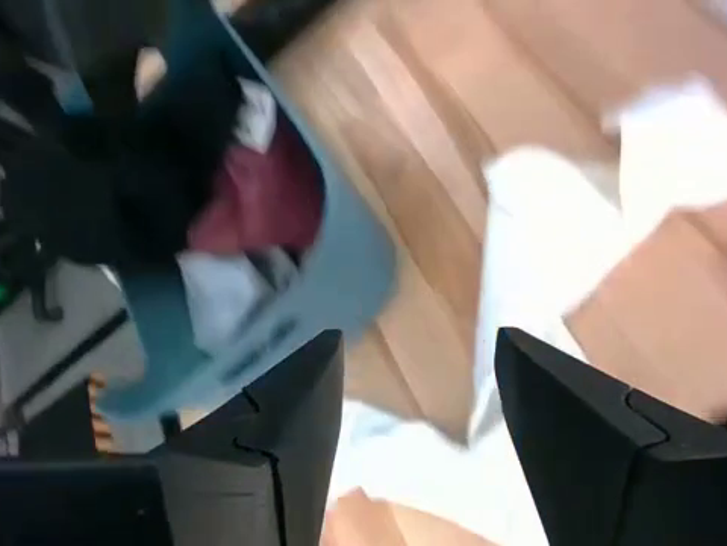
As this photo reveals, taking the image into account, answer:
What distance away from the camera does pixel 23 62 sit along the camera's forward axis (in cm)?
21.3

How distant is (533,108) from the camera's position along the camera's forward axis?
1.058 feet

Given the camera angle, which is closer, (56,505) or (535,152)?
(56,505)

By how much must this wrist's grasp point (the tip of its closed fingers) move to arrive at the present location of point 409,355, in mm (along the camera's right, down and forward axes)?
(15, 35, 210)

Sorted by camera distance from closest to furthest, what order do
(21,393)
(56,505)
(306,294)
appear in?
(56,505)
(306,294)
(21,393)

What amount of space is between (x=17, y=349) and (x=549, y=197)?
249.8 cm

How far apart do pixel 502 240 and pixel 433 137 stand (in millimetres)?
109

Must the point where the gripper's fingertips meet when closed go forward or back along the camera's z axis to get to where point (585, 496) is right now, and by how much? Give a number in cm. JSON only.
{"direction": "back", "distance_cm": 3.9}

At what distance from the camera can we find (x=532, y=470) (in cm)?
8.7

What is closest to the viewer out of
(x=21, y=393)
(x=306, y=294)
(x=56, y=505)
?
(x=56, y=505)

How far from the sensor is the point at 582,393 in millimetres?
72

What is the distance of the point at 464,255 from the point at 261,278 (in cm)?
13.5

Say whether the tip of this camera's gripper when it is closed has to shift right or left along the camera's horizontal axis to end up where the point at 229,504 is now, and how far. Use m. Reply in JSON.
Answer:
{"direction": "left", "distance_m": 0.028}

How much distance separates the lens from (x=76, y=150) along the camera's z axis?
0.865 feet

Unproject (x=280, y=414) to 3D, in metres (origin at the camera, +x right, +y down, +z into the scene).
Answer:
(-0.011, 0.019, 0.067)

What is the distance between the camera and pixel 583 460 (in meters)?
0.069

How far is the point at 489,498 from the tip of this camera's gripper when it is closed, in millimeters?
182

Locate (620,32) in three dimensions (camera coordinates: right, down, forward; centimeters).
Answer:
(16.5, -15.4, 30.6)

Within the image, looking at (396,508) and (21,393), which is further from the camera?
(21,393)

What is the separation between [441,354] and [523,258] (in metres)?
0.078

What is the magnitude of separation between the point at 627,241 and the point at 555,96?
0.362 feet

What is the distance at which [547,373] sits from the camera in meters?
0.081

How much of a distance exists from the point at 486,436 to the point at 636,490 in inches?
8.28

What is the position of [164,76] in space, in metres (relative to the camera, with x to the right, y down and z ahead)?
(-0.140, -0.138, 0.351)

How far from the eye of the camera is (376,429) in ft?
0.984

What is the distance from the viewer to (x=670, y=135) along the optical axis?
10.85 inches
